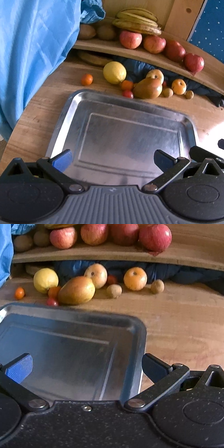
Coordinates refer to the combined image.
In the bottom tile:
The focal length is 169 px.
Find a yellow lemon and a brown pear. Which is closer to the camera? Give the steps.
Yellow lemon: at (46, 280), depth ≈ 34.4 cm
Brown pear: at (77, 291), depth ≈ 30.1 cm
Compare the depths: 30.1 < 34.4
Closer to the camera: brown pear
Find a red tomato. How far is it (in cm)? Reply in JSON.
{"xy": [52, 301], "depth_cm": 32.1}
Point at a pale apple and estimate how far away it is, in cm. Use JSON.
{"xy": [96, 275], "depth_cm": 33.0}
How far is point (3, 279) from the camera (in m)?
0.428
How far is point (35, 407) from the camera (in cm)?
5.2
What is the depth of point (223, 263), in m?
0.253
